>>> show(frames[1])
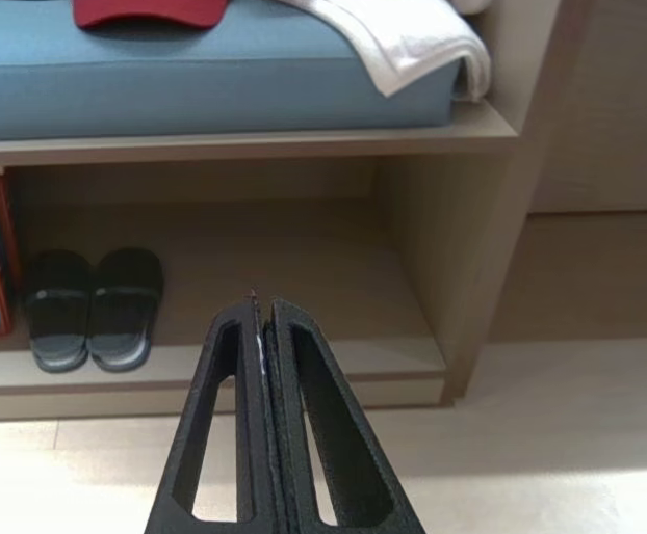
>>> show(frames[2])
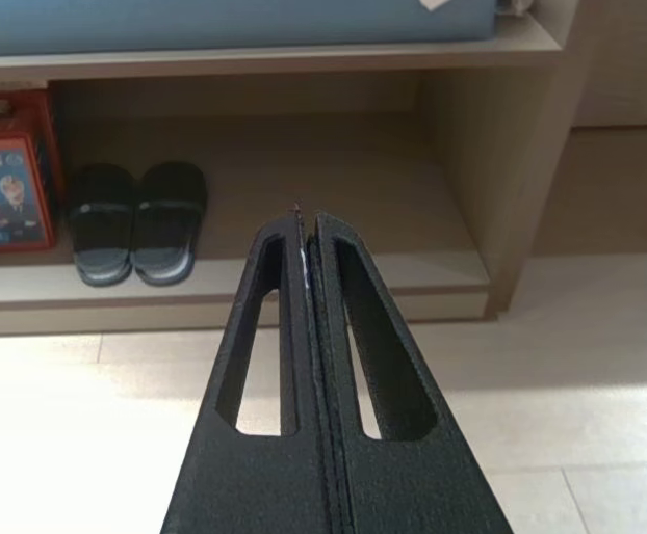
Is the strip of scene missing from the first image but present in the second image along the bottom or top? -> bottom
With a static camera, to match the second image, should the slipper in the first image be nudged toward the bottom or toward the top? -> toward the top
